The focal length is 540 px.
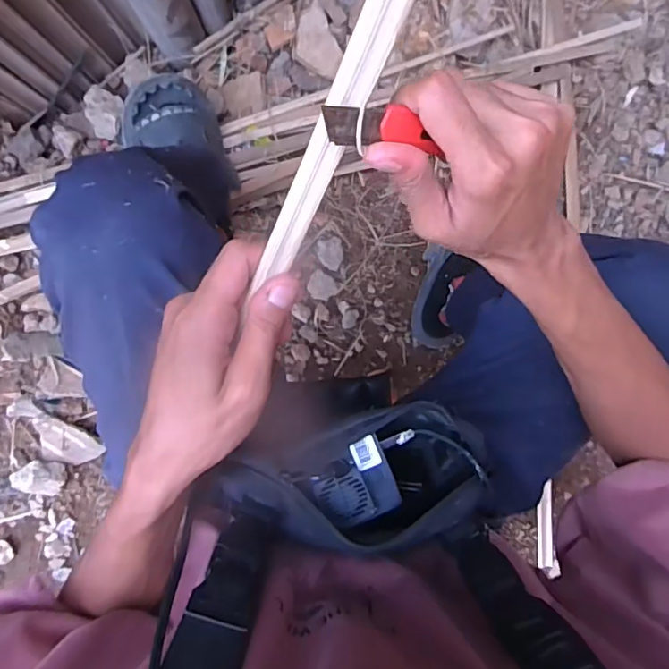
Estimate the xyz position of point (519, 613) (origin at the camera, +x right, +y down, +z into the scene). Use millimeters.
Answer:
(115, 173, 336)

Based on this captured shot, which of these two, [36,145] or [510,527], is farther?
[510,527]

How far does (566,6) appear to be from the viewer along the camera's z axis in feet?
2.98

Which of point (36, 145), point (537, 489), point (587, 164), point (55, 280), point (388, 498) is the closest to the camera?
point (55, 280)

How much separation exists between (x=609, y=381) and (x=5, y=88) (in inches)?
32.54

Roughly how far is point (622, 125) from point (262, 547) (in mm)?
932

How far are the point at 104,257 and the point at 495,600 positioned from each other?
13.31 inches

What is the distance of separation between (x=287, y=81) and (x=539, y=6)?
44.4 centimetres

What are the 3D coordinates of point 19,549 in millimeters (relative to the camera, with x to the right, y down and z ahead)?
(-546, 373, 938)

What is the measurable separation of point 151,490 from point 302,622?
0.15 metres

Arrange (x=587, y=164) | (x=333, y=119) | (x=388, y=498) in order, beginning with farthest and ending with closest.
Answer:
(x=587, y=164) → (x=388, y=498) → (x=333, y=119)

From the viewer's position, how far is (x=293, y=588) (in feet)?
1.29

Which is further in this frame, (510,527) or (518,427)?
(510,527)

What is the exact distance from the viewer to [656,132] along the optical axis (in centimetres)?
93.3

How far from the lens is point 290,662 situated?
1.015ft

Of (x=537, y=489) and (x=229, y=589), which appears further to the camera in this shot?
(x=537, y=489)

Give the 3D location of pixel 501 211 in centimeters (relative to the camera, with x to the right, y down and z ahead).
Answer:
(8.9, -6.5, 28.7)

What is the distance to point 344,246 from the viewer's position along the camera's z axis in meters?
0.93

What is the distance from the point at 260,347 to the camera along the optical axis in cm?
29.4

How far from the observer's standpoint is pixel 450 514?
412mm

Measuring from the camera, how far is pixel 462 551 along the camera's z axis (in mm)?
388

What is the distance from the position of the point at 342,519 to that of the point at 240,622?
0.14 metres

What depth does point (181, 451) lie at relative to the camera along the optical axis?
303 mm
